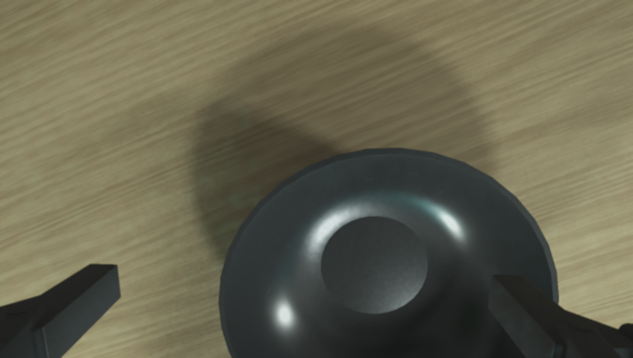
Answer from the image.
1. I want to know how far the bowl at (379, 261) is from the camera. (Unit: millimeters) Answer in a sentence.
That's 255 mm.
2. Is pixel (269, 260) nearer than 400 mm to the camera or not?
Yes.
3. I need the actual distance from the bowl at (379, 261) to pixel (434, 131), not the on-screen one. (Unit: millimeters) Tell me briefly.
Roughly 94 mm in a straight line.
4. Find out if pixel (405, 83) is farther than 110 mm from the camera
Yes.
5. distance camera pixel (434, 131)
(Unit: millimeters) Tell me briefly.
Somewhere near 237 mm.
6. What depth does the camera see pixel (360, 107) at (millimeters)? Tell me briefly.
Around 235 mm.
